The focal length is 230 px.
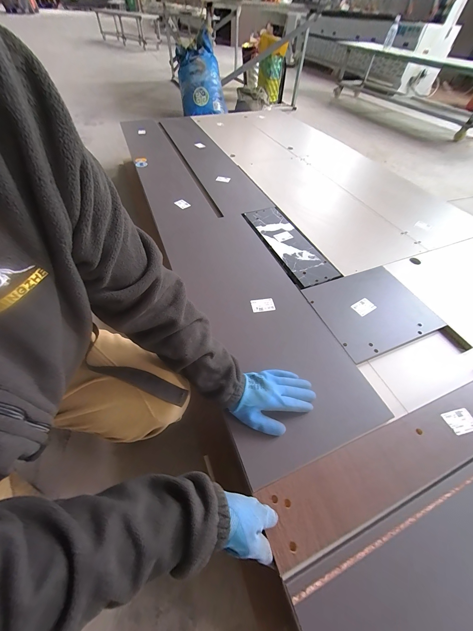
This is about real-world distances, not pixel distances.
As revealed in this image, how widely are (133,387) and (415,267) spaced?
90.9cm

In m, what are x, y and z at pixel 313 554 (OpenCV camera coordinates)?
(0.115, 0.356, 0.348)

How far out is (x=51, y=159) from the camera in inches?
6.56

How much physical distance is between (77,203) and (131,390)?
0.303 m

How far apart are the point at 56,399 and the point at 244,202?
900 mm

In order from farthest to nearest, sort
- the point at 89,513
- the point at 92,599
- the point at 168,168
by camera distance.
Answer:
the point at 168,168 → the point at 89,513 → the point at 92,599

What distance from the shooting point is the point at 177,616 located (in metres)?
0.483

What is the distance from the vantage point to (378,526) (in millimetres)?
369

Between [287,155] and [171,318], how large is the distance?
4.551 ft

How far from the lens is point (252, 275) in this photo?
0.763m

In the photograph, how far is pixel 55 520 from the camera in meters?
0.244

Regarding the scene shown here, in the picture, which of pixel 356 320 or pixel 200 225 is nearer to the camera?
pixel 356 320

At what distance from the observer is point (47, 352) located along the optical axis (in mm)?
226

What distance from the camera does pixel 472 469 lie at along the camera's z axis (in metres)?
0.423

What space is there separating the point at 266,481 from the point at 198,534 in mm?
167

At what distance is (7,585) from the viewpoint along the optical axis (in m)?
0.197

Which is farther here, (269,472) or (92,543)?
(269,472)

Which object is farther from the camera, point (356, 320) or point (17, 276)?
point (356, 320)

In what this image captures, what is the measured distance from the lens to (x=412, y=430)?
0.458 metres

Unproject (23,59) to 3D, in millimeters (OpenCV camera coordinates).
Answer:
(-138, -166, 151)

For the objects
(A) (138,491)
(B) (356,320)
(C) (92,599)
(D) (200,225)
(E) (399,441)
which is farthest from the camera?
(D) (200,225)

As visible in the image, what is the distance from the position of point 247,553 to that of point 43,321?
37.2 cm

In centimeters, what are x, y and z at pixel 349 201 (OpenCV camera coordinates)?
(46.4, -46.9, 96.2)
